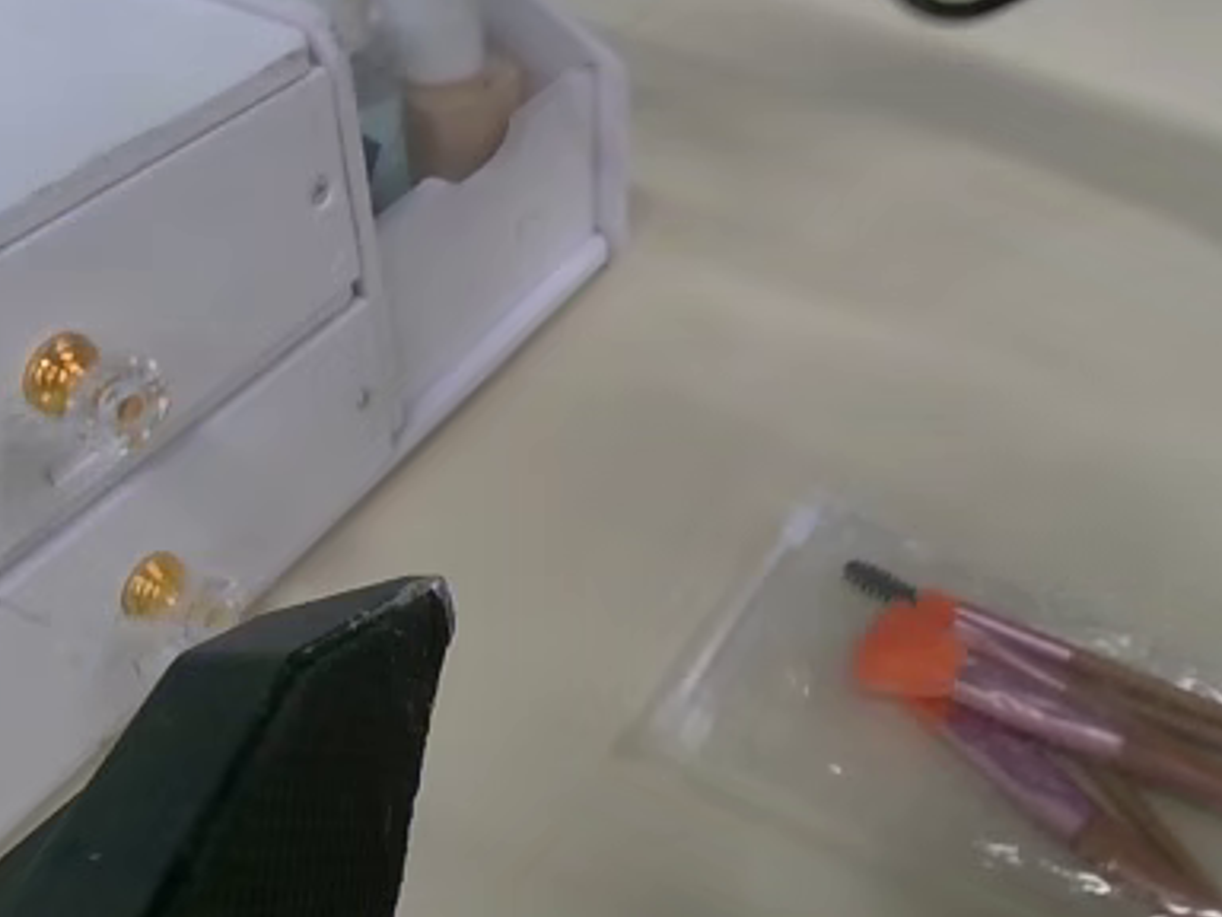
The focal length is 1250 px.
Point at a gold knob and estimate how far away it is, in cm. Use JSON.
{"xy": [68, 358], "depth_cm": 21.0}
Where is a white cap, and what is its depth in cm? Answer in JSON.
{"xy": [428, 1], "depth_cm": 30.3}
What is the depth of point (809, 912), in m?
0.27
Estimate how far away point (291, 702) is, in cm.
7.1
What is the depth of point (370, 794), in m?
0.08
